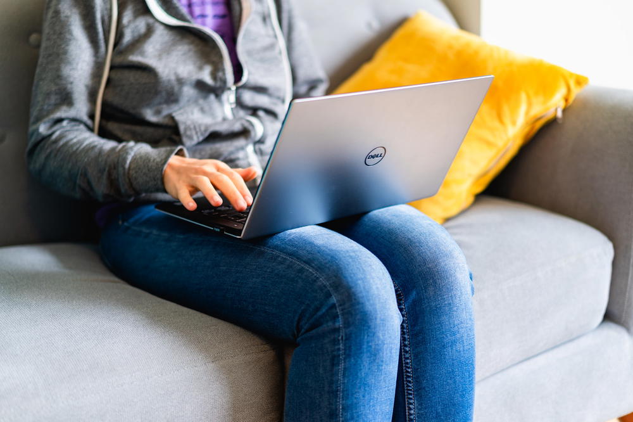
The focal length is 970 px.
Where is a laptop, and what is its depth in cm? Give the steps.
Location: (350, 156)
Endpoints: (176, 217), (492, 77)
Span in pixels = sqrt((492 - 176)^2 + (217 - 77)^2) = 346 px
True span: about 43.8 cm
Depth = focal length * true span / span in pixels = 970 * 43.8 / 346 = 122.8 cm
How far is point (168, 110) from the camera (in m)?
1.49
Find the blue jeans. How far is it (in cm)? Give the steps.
Location: (326, 306)
Endpoints: (103, 230), (473, 354)
Span in pixels = sqrt((473 - 103)^2 + (354 - 230)^2) = 390 px
True span: about 50.1 cm
Depth = focal length * true span / span in pixels = 970 * 50.1 / 390 = 124.6 cm
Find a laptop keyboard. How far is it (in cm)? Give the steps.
Location: (227, 213)
Endpoints: (200, 210), (247, 216)
Span in pixels = sqrt((247 - 200)^2 + (216 - 210)^2) = 47 px
True span: about 6.5 cm
Depth = focal length * true span / span in pixels = 970 * 6.5 / 47 = 134.1 cm
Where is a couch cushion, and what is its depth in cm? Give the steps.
Location: (530, 278)
Endpoints: (516, 202), (542, 350)
Span in pixels = sqrt((542 - 516)^2 + (350 - 202)^2) = 150 px
True span: about 24.2 cm
Depth = focal length * true span / span in pixels = 970 * 24.2 / 150 = 156.5 cm
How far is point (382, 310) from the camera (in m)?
1.17
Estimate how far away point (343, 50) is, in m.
1.93
